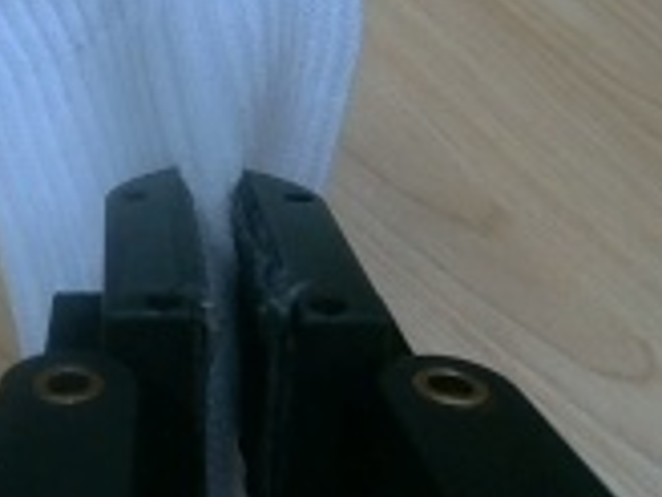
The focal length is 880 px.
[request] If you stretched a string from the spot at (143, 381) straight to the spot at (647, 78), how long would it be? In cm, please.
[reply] Approx. 19 centimeters.
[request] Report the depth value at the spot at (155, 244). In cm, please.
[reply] Approx. 9 centimeters.
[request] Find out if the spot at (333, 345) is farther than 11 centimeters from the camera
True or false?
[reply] False.
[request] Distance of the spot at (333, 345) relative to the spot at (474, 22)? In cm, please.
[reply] Approx. 16 centimeters.
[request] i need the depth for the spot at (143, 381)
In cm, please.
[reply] Approx. 8 centimeters.
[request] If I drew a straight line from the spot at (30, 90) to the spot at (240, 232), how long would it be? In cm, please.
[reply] Approx. 4 centimeters.
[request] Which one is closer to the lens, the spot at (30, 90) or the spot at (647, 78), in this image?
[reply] The spot at (30, 90).
